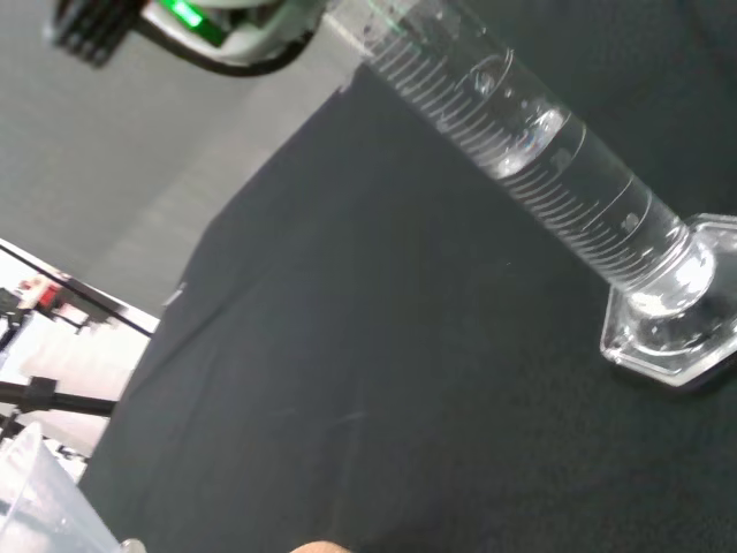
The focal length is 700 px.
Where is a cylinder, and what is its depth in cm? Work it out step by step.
Position in the image: (431, 48)
Opposite edges: (491, 178), (561, 103)
Size in the image = √((561 − 491)² + (178 − 103)²) = 103 px
Physical size ≈ 2.7 cm
Depth = focal length × physical size / size in the image = 700 × 2.7 / 103 = 18.3 cm
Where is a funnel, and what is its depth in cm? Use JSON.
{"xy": [47, 517], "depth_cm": 19.0}
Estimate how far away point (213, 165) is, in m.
2.087
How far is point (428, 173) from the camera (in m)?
0.464
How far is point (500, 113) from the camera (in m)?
0.182
